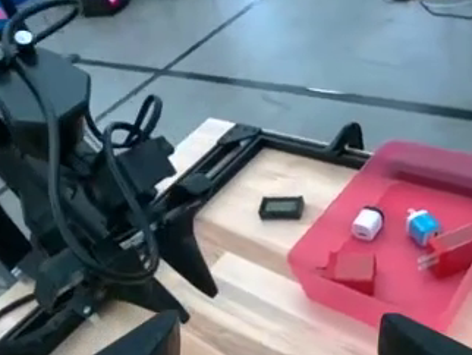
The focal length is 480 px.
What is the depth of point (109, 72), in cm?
399.2
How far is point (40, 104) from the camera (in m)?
0.323
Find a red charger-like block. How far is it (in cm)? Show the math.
Location: (351, 267)
Endpoints: (324, 270), (374, 275)
Size in pixels = √((374 - 324)² + (275 - 270)²) = 50 px
True size ≈ 6.1 cm
Depth = focal length × true size / size in pixels = 480 × 6.1 / 50 = 58.6 cm
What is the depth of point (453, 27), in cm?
298.8
